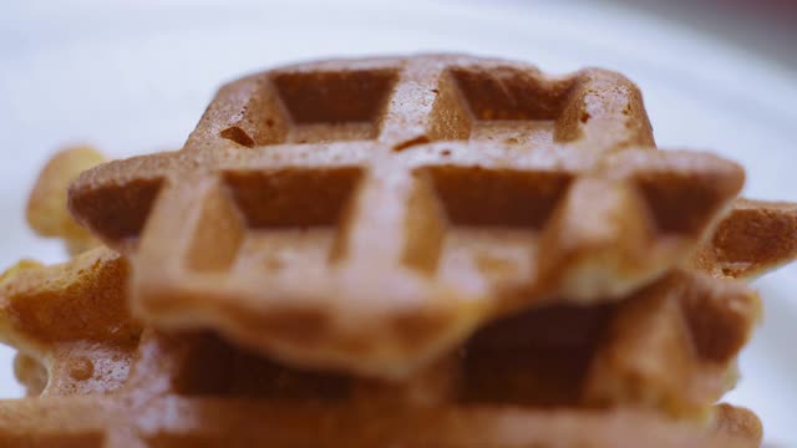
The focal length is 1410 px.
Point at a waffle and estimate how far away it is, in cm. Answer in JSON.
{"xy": [399, 205], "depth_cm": 19.6}
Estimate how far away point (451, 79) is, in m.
0.241
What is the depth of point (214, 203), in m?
0.206
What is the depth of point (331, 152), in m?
0.213
